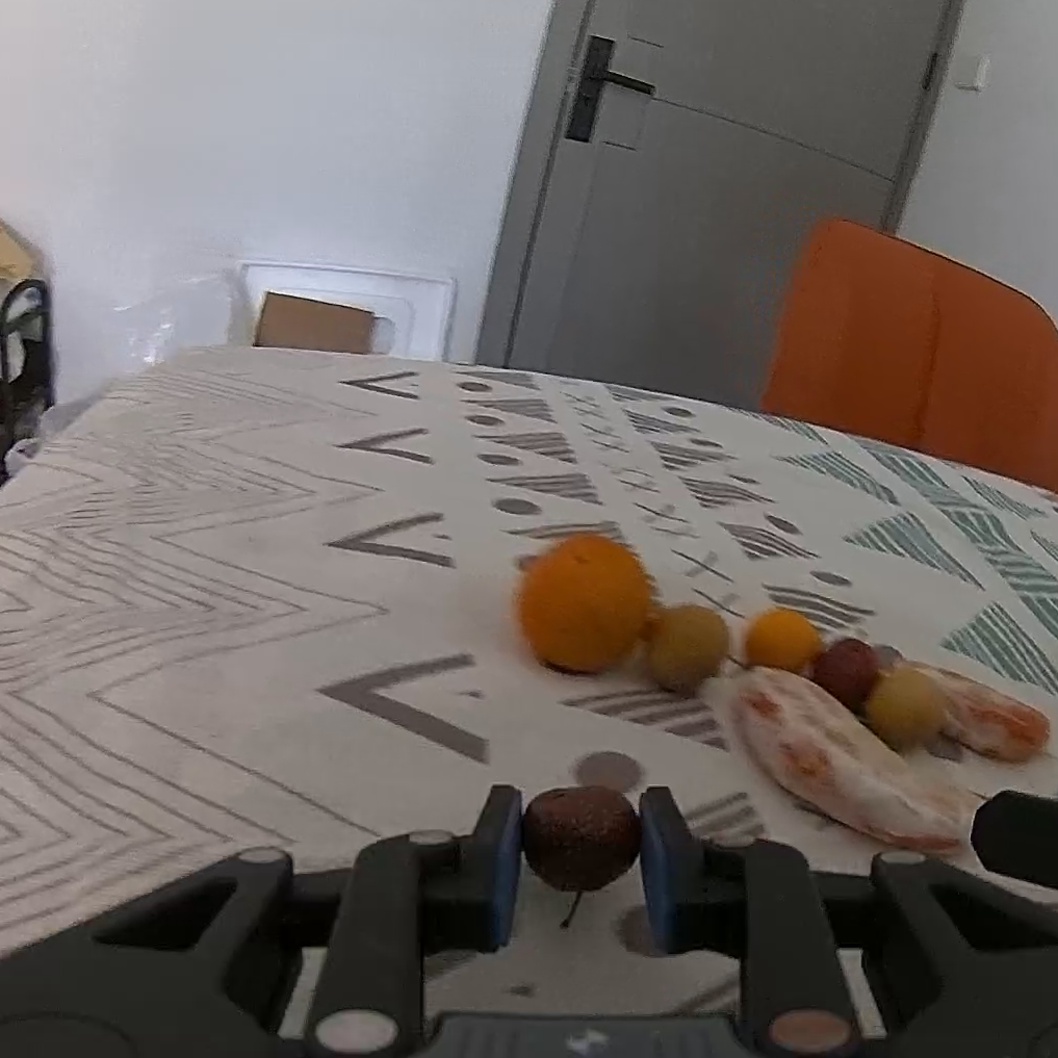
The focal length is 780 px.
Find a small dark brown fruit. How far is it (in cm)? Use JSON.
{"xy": [579, 836], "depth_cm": 13.0}
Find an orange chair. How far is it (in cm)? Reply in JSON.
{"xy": [926, 364], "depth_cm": 77.5}
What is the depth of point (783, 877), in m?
0.091
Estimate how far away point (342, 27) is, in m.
1.128
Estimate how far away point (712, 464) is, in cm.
39.3
